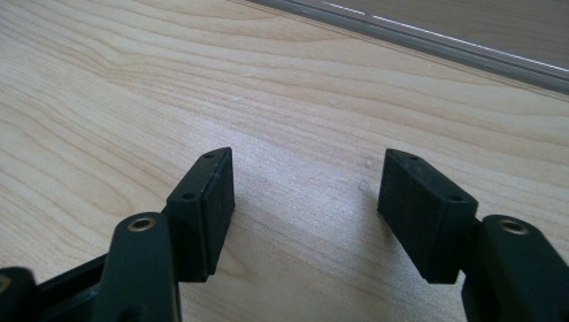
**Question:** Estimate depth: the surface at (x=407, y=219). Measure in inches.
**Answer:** 3.2 inches.

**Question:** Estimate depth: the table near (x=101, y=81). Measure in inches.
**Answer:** 5.5 inches.

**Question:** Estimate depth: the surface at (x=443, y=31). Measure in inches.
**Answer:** 6.1 inches.

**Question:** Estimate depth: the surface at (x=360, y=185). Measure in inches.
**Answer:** 4.5 inches.

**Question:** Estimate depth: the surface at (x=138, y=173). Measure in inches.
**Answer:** 4.5 inches.

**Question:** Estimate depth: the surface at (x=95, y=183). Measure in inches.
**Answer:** 4.5 inches.

